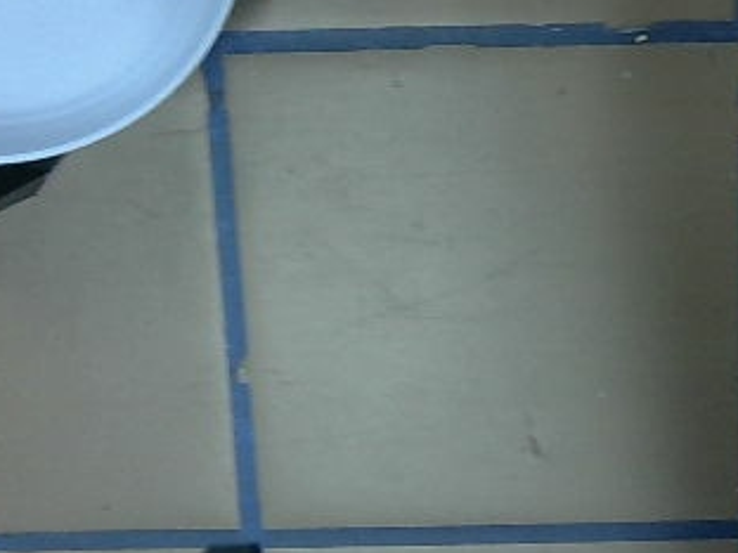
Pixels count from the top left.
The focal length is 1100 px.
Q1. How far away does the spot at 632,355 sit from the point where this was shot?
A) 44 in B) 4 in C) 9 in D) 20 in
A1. D

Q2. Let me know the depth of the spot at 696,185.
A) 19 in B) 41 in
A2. A

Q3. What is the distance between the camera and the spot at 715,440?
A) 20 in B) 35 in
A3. A

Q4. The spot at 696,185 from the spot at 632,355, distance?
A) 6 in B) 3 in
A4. B

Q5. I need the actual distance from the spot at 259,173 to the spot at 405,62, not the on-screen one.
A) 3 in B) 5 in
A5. A

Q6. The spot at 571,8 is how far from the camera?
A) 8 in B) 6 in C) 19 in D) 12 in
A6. C

